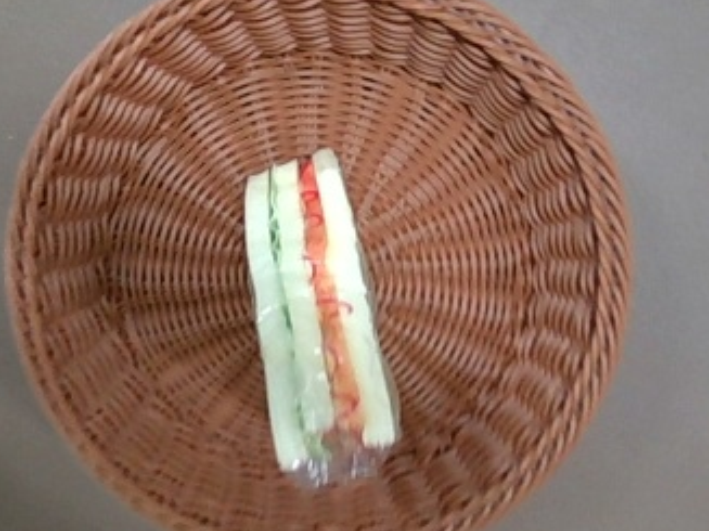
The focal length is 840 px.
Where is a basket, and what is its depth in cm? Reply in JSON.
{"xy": [139, 165], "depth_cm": 42.9}
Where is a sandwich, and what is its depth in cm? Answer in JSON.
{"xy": [317, 328], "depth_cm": 35.4}
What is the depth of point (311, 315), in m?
0.356
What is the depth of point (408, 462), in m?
0.446
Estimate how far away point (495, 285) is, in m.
0.431
